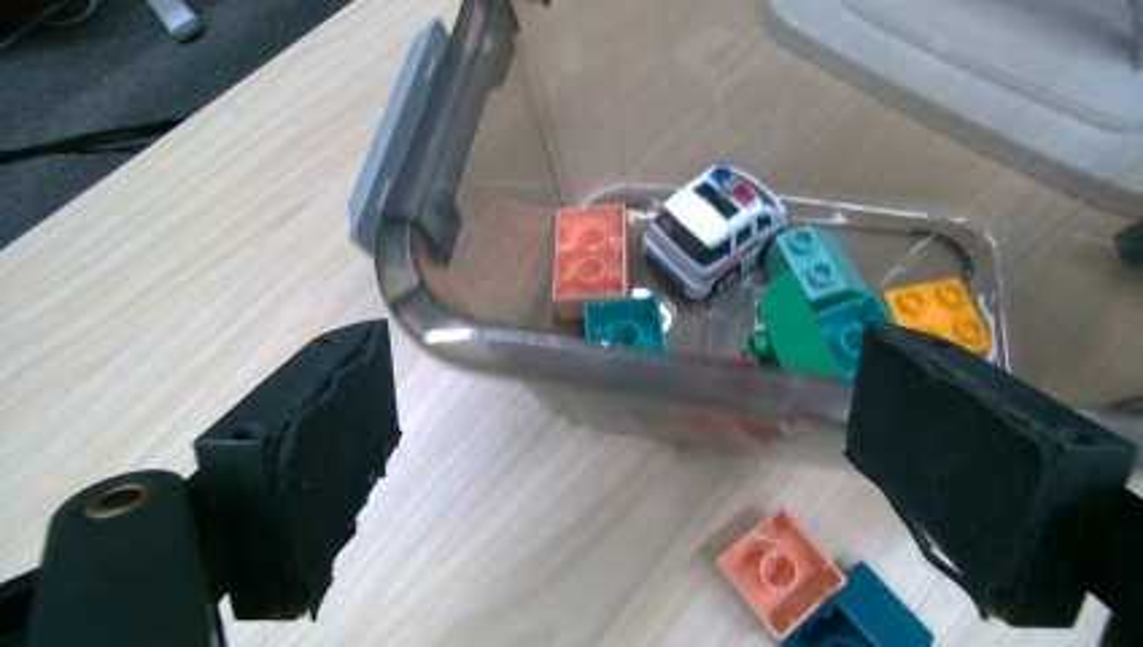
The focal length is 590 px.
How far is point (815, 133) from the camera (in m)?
0.302
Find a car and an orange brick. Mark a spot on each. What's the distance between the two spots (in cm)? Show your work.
Car: pixel (715, 227), depth ≈ 23.6 cm
Orange brick: pixel (589, 257), depth ≈ 25.9 cm
Gap across the image ≈ 5.1 cm
Depth gap = 25.9 - 23.6 = 2.3 cm
Total distance = sqrt(gap across the image^2 + depth gap^2) = sqrt(5.1^2 + 2.3^2) = 5.6 cm
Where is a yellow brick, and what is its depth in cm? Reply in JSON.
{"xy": [944, 308], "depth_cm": 23.2}
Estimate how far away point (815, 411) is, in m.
0.119
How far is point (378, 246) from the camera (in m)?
0.147
